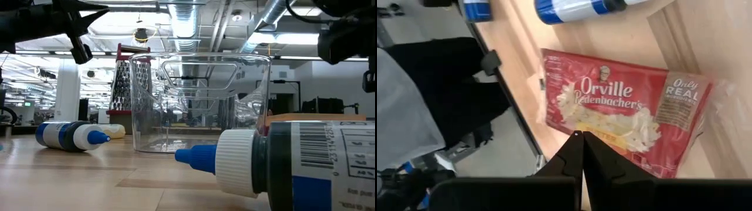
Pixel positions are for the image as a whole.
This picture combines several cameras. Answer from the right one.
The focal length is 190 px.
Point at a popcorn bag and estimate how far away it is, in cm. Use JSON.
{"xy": [623, 114], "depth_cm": 17.9}
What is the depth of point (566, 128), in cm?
23.4
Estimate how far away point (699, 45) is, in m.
0.14
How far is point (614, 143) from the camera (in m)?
0.20
